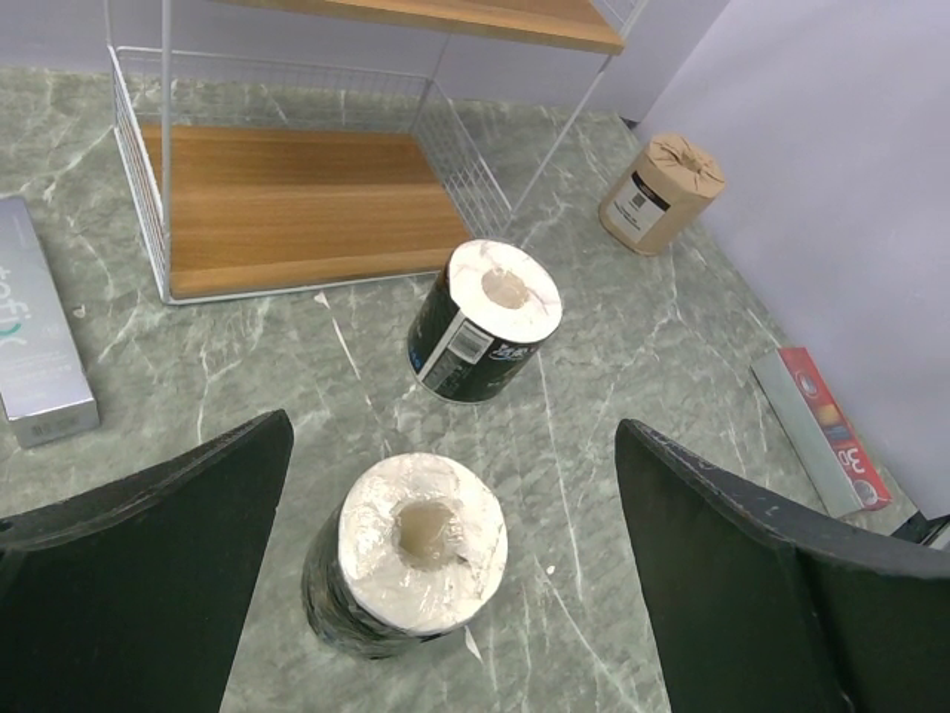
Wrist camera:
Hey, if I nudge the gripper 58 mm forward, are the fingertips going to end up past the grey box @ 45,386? no
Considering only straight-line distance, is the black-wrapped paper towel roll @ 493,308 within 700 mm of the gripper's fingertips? yes
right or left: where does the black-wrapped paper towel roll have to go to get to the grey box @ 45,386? left
